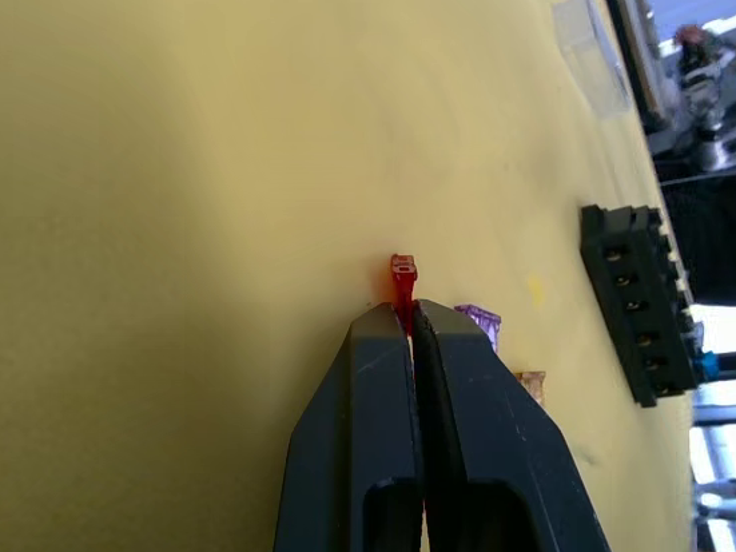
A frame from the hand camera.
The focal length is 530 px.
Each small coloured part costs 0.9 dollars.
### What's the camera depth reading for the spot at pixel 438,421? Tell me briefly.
I'd say 2.7 inches.

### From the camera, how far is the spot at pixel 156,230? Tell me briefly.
About 2.9 inches.

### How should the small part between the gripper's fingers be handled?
Gently, with a light, steady pinch

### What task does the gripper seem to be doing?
It seems to be picking up or placing a small coloured part on the table.

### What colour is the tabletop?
Yellowish tan

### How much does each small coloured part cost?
Each small coloured part costs 0.9 dollars.

